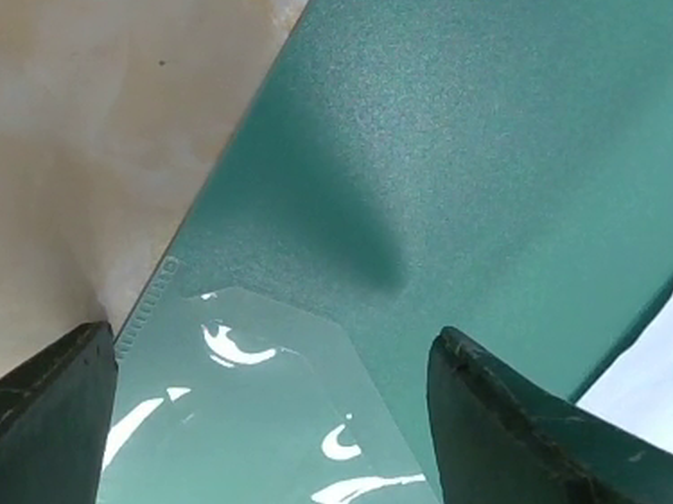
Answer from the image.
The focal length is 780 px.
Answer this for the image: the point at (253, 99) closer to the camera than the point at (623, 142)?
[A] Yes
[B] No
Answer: A
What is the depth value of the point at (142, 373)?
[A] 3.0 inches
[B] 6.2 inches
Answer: B
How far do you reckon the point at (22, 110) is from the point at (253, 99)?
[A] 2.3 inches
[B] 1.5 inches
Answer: B
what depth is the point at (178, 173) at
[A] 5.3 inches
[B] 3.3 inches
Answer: A
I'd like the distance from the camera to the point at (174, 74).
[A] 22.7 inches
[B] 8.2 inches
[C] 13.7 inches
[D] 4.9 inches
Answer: D
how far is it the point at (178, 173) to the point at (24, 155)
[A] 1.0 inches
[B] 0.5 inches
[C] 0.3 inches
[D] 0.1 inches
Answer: A
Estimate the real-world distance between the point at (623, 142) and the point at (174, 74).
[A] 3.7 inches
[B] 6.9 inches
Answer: A
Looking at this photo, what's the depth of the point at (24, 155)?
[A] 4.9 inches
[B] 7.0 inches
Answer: A
